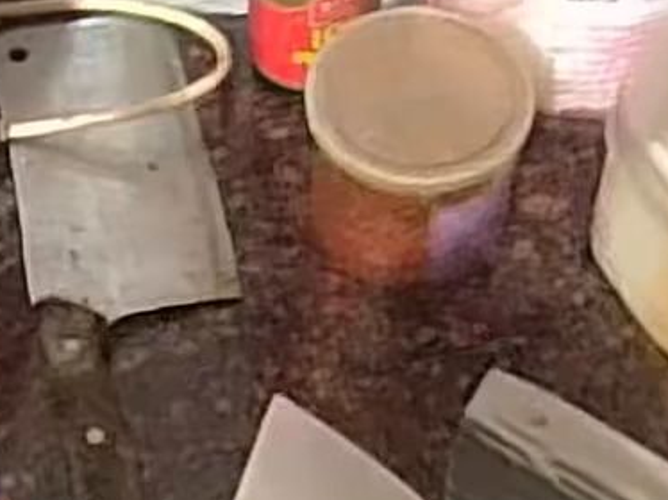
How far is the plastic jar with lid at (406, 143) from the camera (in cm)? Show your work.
Endpoints: (425, 4), (423, 278)
Actual size: about 11.3 cm
Apparent size = sqrt((425 - 423)^2 + (278 - 4)^2) = 274 px
Focal length: about 1390 px
Depth = focal length * actual size / apparent size = 1390 * 11.3 / 274 = 57.3 cm
